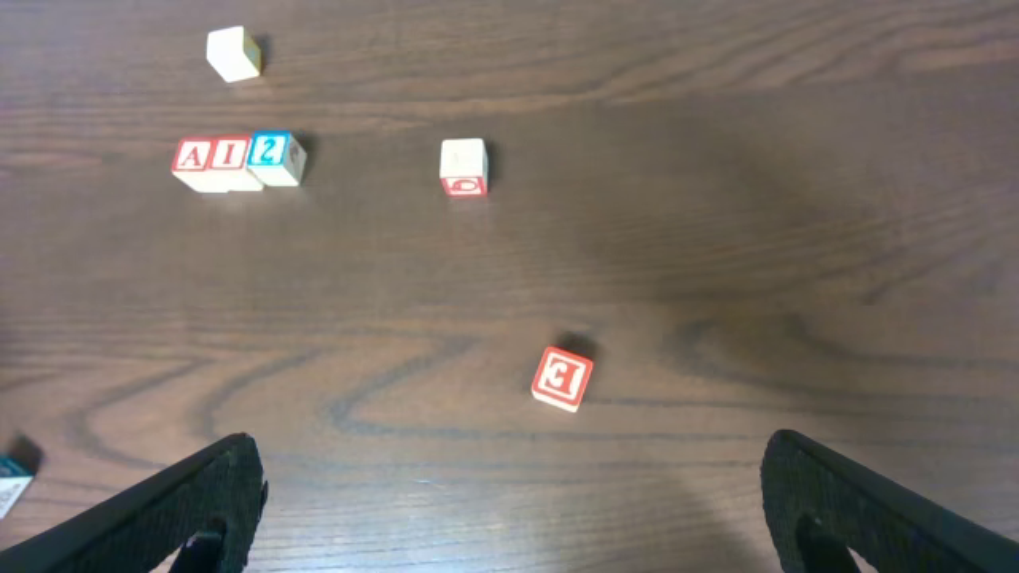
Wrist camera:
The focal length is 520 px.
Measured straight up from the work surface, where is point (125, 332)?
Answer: 0.0 cm
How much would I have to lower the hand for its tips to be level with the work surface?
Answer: 24.4 cm
